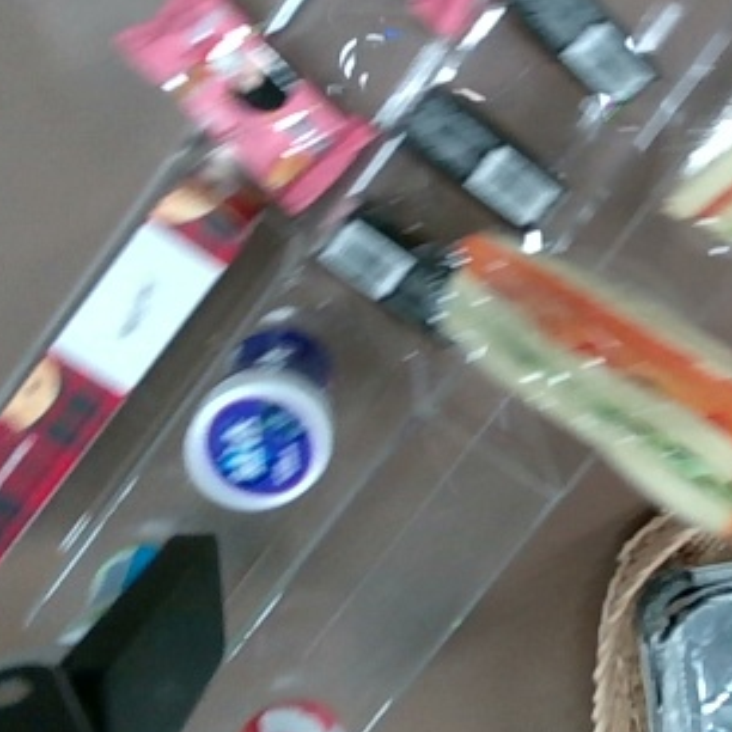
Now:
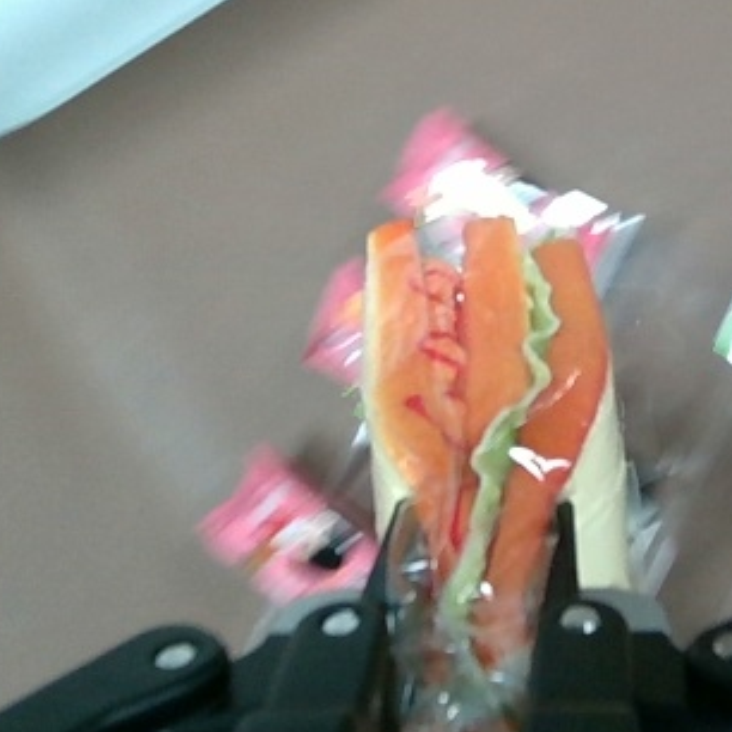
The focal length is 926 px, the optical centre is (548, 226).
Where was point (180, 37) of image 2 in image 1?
out of view
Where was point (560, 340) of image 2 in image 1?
moved
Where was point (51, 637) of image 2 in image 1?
out of view
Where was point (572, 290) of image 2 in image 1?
moved
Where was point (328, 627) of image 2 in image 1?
on the gripper
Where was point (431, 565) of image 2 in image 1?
moved
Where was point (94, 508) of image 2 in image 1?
out of view
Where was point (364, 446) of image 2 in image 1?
out of view
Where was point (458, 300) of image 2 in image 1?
moved
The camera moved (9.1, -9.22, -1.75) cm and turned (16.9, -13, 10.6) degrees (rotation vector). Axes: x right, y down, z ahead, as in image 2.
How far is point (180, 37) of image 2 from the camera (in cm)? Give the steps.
In image 1: out of view, so can't triangulate
Depth ≈ 59.3 cm
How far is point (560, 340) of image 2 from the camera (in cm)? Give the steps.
In image 1: it moved, so can't triangulate
Depth ≈ 16.6 cm
